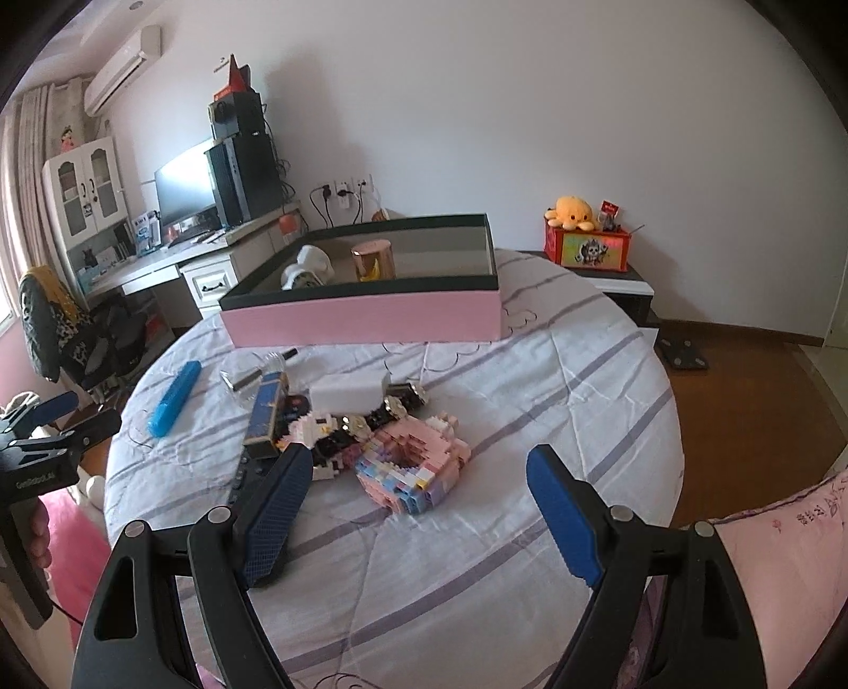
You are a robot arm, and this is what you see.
Query: If a label said the pastel brick model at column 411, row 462 is shorter than the orange plush, would the label be inaccurate?
Result: no
Query: Reading the image from left to right, which do you come to first, the orange plush or the pastel brick model?
Result: the pastel brick model
Query: Rotate this picture by 180°. Which side is the orange plush on relative to the rose-gold cylinder at column 372, row 257, left or right?
Result: left
Query: Would a photo of the orange plush taken from the same distance as one of the pastel brick model show it larger?
Result: yes
Query: If the pastel brick model were perfectly sharp in this shot, would any blur on the rose-gold cylinder at column 372, row 257 come from it being in front of the focus or behind the focus?
Result: behind the focus
